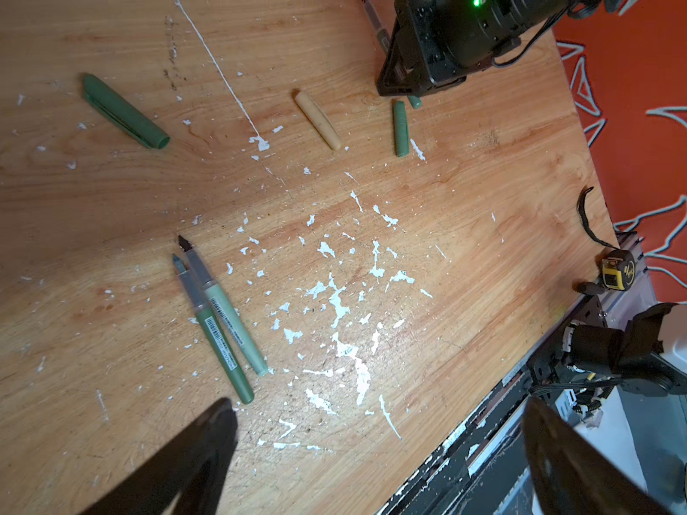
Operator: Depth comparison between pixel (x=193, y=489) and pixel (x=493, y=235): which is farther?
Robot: Pixel (x=493, y=235).
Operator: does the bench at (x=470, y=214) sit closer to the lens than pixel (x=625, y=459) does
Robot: Yes.
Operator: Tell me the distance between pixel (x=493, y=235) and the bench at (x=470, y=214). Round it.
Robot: Around 2 inches.
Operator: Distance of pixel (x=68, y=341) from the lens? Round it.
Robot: Around 8 inches.
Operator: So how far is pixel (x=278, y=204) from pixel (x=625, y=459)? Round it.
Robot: Around 27 inches.
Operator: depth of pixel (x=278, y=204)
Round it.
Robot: Around 11 inches.
